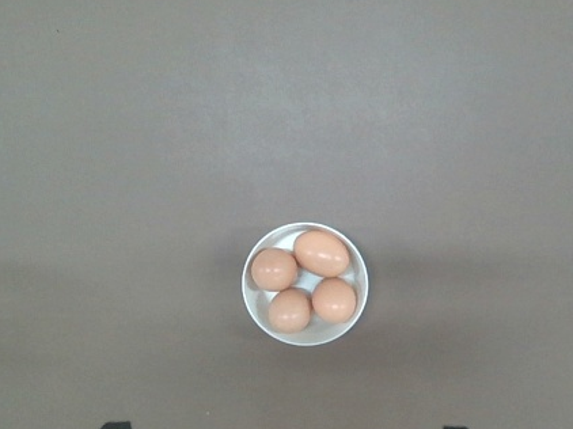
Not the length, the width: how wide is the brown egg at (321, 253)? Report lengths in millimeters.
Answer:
55 mm
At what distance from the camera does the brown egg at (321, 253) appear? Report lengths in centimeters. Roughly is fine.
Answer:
50 cm
